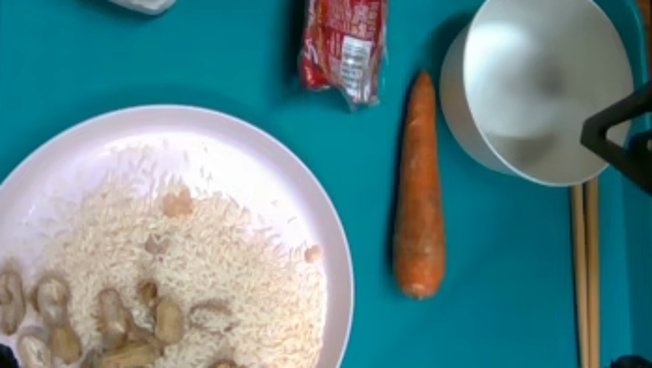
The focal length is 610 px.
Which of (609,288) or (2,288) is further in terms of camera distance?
(609,288)

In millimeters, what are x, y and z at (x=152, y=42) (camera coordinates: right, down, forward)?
(-91, -75, 315)

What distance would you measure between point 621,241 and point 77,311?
0.342 m

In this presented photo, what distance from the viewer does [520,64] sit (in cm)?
37.8

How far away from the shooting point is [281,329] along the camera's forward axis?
12.64 inches

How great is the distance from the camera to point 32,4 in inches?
11.64

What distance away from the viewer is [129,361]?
0.921ft

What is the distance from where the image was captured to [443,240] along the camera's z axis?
338 millimetres

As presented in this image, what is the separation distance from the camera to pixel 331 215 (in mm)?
320

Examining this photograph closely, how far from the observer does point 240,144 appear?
0.310m

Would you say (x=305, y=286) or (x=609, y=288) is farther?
(x=609, y=288)

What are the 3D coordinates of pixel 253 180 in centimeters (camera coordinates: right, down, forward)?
(-3.8, -0.2, 31.8)

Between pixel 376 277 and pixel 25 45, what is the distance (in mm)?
222

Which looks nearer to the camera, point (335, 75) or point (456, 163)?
point (335, 75)

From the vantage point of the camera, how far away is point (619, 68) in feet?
1.186

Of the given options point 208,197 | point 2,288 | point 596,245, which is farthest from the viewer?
point 596,245

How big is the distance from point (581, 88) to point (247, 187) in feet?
0.706

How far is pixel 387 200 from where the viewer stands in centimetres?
35.6

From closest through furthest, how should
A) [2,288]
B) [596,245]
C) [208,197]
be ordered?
[2,288] < [208,197] < [596,245]

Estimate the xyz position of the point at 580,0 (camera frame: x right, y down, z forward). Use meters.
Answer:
(0.148, -0.107, 0.352)

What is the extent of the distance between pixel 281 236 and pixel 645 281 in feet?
0.831

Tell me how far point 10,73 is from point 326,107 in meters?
0.164

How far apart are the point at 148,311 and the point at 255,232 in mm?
66
